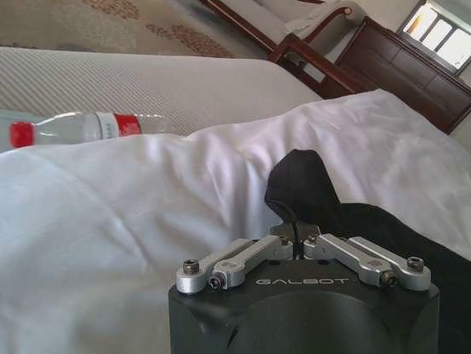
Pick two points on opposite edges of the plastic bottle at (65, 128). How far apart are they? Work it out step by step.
True size: about 19.9 cm
Endpoints: (10, 135), (162, 117)
Size in the image = sqrt((162 - 10)^2 + (135 - 117)^2) = 153 px
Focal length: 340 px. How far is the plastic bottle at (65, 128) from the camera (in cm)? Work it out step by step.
Depth = focal length * true size / size in the image = 340 * 19.9 / 153 = 44.2 cm
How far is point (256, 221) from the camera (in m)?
0.29
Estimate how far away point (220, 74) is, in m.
1.04
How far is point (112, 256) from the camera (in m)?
0.18
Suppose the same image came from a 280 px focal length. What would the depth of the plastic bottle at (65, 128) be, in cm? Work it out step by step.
Depth = focal length * true size / size in the image = 280 * 19.9 / 153 = 36.4 cm
